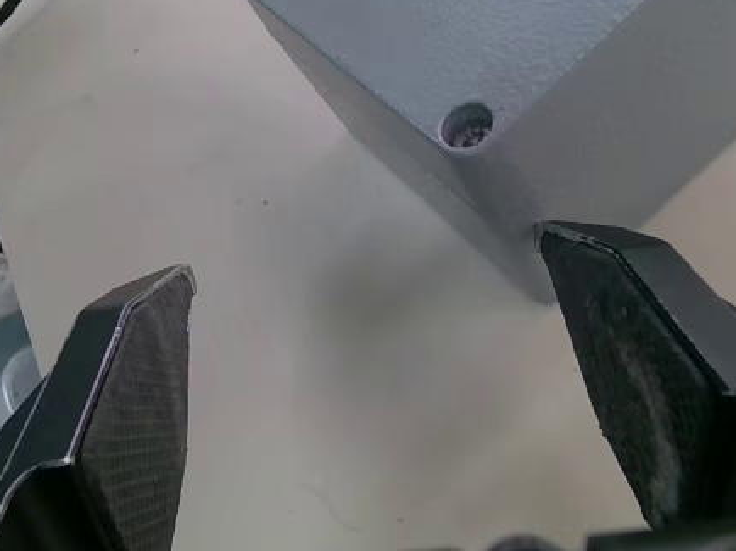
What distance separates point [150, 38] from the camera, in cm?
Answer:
Approximately 23.1cm.
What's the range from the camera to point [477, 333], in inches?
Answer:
Around 5.5in.
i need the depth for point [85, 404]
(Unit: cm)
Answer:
It's 6.5cm away.
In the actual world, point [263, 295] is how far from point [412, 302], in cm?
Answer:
That's roughly 3.9cm.
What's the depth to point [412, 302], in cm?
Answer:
About 14.8cm.
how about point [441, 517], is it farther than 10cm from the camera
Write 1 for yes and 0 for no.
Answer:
1
